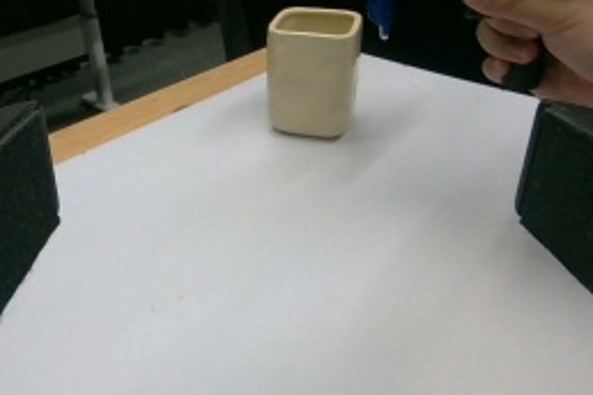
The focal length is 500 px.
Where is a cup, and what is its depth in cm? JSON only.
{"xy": [313, 60], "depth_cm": 44.8}
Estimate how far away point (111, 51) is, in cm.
236.5
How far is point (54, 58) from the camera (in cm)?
175.6
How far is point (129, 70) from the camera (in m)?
2.30
